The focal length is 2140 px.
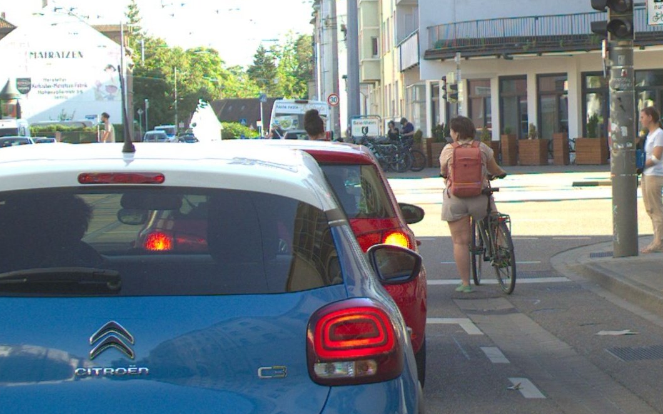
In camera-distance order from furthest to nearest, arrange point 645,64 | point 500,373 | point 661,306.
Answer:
point 645,64, point 661,306, point 500,373

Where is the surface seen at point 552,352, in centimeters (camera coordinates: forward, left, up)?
(1527, -158, -103)

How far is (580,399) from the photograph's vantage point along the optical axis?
489 inches

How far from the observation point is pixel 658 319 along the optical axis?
1713 centimetres

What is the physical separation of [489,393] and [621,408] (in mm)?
931

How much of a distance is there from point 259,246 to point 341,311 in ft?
0.95

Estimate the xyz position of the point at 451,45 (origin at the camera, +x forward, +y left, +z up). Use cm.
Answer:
(7386, -417, 553)

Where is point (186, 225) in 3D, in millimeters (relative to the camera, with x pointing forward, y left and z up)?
(5838, 393, -49)

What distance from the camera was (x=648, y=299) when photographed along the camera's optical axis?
18702 mm

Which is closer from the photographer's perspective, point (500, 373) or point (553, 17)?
point (500, 373)

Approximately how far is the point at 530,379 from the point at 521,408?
1.26 metres

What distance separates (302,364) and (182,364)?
1.02 ft

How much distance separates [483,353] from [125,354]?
31.5 ft

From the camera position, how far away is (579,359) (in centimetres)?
1470

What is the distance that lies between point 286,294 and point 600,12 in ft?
227

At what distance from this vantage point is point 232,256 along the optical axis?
5.81 meters

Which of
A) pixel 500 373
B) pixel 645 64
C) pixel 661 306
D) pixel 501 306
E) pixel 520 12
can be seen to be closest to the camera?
pixel 500 373

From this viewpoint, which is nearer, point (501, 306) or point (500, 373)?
point (500, 373)

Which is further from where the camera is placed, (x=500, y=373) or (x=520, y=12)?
(x=520, y=12)

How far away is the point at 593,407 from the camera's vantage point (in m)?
12.1

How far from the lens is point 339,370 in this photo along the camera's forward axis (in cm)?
574

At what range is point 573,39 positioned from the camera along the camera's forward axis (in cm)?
7370

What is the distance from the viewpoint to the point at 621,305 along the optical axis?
733 inches
